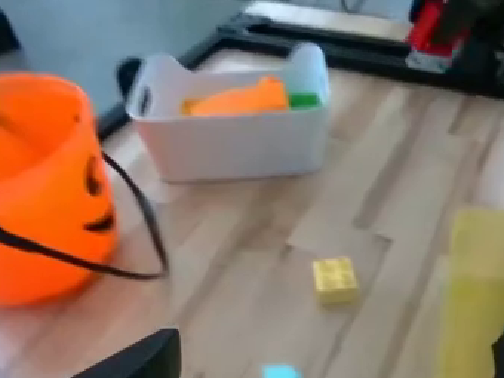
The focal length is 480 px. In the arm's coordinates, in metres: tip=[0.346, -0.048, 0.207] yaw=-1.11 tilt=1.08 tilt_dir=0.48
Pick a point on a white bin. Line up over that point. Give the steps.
White bin: pixel (258, 146)
Spot straight below the gripper: below the picture
Gap right in the picture ≈ -0.050 m
Gap up in the picture ≈ 0.346 m
Picture right, in the arm's axes = (cos(yaw), sin(yaw)) = (cos(-1.11), sin(-1.11)) = (0.445, -0.896)
Picture up, in the arm's axes = (-sin(yaw), cos(yaw)) = (0.896, 0.445)
Move = gap right * picture right + gap up * picture up = -0.050 * (0.445, -0.896) + 0.346 * (0.896, 0.445) = (0.288, 0.199) m
New position = tip + move = (0.346, -0.048) + (0.288, 0.199) = (0.634, 0.151) m
Distance to move = sqrt(0.288^2 + 0.199^2) = 0.350 m
Lined up to begin with (within 0.02 m)? 0.350 >= 0.02, so no
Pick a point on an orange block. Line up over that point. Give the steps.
Orange block: pixel (264, 97)
Spot straight below the gripper: below the picture
Gap right in the picture ≈ -0.044 m
Gap up in the picture ≈ 0.390 m
Picture right, in the arm's axes = (cos(yaw), sin(yaw)) = (cos(-1.11), sin(-1.11)) = (0.445, -0.896)
Picture up, in the arm's axes = (-sin(yaw), cos(yaw)) = (0.896, 0.445)
Move = gap right * picture right + gap up * picture up = -0.044 * (0.445, -0.896) + 0.390 * (0.896, 0.445) = (0.330, 0.213) m
New position = tip + move = (0.346, -0.048) + (0.330, 0.213) = (0.676, 0.165) m
Distance to move = sqrt(0.330^2 + 0.213^2) = 0.393 m
Lined up to begin with (within 0.02 m)? 0.393 >= 0.02, so no
